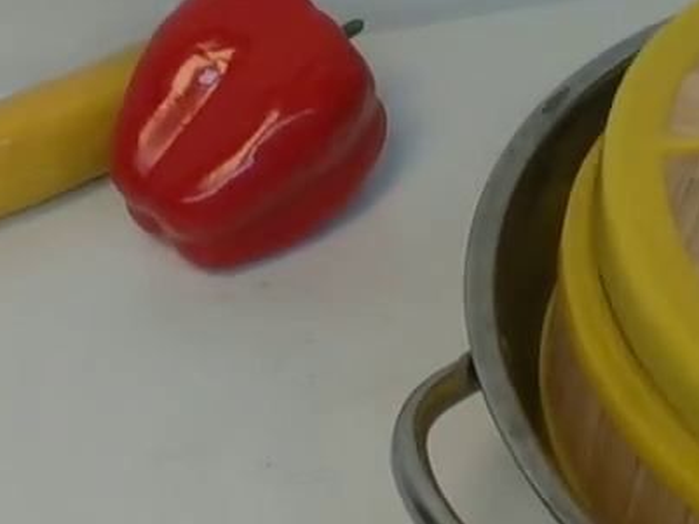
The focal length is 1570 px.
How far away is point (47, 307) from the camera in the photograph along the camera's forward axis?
0.510m

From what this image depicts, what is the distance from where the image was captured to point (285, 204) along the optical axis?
0.501 metres

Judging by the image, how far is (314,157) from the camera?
49.4cm

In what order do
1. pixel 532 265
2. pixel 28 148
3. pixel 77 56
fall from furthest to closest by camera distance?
pixel 77 56, pixel 28 148, pixel 532 265

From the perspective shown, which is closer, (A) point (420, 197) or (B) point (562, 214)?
(B) point (562, 214)

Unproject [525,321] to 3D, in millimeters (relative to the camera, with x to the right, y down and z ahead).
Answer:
(47, 16, 415)

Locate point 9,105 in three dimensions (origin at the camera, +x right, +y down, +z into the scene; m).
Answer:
(-0.110, -0.051, 0.527)

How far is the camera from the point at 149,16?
0.588 meters

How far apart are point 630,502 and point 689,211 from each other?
72 millimetres

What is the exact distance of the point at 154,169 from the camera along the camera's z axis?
48.9 centimetres

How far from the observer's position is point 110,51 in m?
0.595

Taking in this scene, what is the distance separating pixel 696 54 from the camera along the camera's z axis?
16.50 inches

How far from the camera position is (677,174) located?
38.3cm

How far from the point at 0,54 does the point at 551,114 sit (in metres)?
0.230

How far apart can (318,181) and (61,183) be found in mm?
92

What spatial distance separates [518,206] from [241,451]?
0.365 ft

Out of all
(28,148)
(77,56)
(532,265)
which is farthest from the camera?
(77,56)

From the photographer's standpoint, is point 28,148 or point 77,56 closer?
point 28,148

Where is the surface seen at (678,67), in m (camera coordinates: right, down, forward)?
(0.087, -0.052, 0.415)

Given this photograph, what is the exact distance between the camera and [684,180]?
1.251 feet

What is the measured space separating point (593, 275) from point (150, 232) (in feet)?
0.581

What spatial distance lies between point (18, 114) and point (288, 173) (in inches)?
3.80
